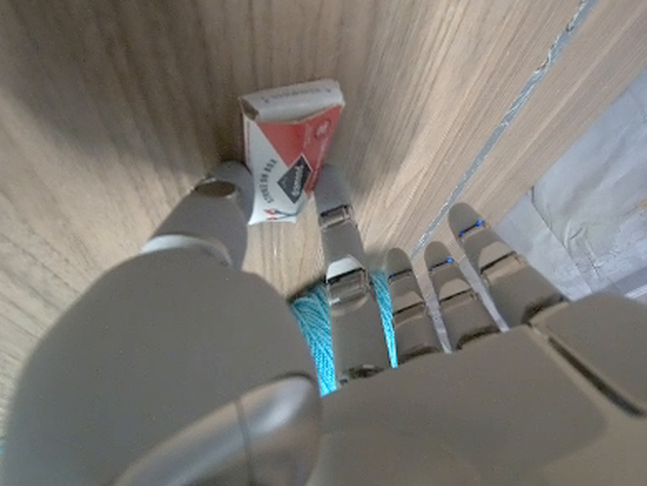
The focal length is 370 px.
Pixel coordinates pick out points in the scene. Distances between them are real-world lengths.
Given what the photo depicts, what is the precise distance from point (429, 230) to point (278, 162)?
0.972 feet

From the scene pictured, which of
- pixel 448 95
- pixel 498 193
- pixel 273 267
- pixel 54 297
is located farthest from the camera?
pixel 498 193

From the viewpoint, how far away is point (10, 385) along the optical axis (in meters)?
0.181

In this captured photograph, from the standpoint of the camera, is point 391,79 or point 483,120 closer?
point 391,79

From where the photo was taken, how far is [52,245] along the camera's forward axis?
0.432 feet

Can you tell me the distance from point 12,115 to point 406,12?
11.9cm

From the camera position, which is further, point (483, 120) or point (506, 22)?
point (483, 120)

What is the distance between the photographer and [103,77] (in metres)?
0.099

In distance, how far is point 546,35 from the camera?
0.204 metres

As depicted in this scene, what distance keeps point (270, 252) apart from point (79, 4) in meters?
0.145

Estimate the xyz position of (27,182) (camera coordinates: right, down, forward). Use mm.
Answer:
(-78, -15, 110)

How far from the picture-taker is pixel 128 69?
0.329 feet

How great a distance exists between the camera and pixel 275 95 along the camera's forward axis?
125 millimetres

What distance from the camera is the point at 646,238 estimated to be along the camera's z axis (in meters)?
0.427

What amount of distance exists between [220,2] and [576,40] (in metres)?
0.243

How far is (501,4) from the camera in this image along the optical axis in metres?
0.160

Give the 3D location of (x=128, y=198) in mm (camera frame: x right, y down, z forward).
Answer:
(-64, -13, 133)

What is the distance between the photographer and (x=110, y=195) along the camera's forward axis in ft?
0.419

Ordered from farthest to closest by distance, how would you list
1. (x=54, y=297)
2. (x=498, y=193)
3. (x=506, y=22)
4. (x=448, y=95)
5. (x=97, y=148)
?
(x=498, y=193) > (x=448, y=95) > (x=506, y=22) > (x=54, y=297) > (x=97, y=148)

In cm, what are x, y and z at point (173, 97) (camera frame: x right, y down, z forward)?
(-4.2, -3.8, 11.3)

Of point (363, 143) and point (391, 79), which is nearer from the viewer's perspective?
point (391, 79)

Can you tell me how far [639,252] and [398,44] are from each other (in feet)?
1.613
